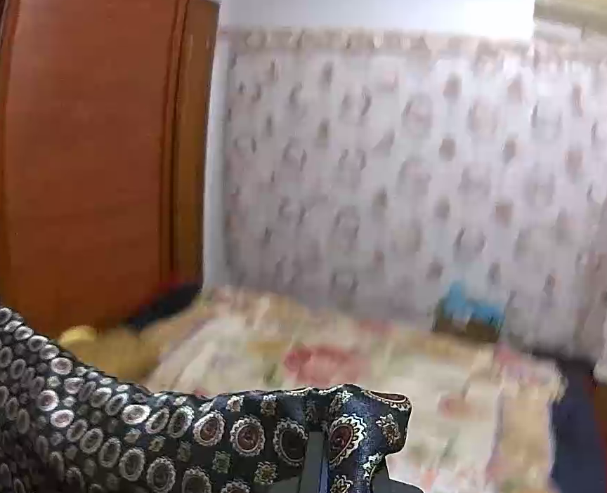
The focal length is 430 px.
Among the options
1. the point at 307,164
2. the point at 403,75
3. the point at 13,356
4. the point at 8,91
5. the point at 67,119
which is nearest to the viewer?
the point at 13,356

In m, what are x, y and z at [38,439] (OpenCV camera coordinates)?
(-0.113, 0.073, 0.142)

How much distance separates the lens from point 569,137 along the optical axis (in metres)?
1.75

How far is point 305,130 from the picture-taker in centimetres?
228.7

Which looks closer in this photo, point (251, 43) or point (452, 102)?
point (452, 102)

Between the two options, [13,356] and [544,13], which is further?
[544,13]

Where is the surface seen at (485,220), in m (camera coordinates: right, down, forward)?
(0.889, -0.156, 2.009)

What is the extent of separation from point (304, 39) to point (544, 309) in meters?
1.90

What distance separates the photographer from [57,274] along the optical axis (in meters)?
1.11

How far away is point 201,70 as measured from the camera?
90.03 inches

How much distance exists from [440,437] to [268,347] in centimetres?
64.8

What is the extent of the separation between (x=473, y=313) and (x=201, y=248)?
1.61m

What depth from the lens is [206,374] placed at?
1174mm

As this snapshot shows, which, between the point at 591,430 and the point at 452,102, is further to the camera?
the point at 452,102

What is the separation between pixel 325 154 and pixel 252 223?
0.59 m

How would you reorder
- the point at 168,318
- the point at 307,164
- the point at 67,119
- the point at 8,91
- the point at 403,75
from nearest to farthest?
the point at 8,91
the point at 67,119
the point at 168,318
the point at 403,75
the point at 307,164

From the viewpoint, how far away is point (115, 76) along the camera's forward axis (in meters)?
1.21

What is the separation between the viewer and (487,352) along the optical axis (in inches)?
54.76

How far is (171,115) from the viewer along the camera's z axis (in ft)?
4.83

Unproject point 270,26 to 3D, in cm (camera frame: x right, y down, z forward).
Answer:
(-21.3, -128.8, 226.9)

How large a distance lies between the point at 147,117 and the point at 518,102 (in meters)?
1.63

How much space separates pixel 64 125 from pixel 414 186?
1624 millimetres

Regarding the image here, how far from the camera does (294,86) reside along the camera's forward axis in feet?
7.44
